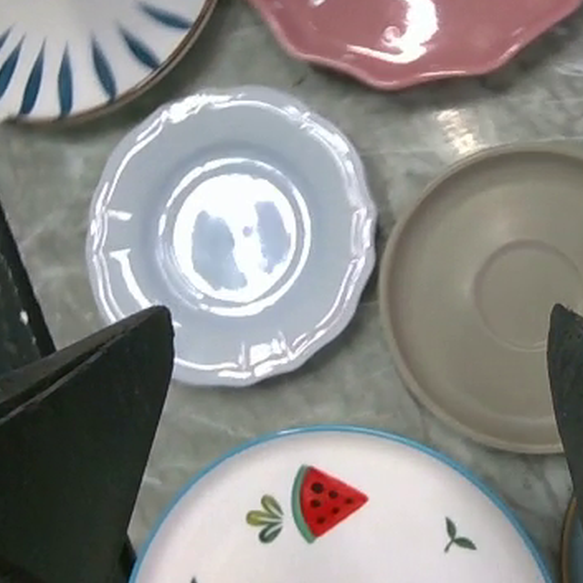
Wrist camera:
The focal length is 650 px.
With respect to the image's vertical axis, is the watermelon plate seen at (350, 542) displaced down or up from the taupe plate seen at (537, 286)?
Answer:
Down
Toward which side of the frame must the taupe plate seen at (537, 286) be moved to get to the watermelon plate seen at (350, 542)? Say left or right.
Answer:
Left
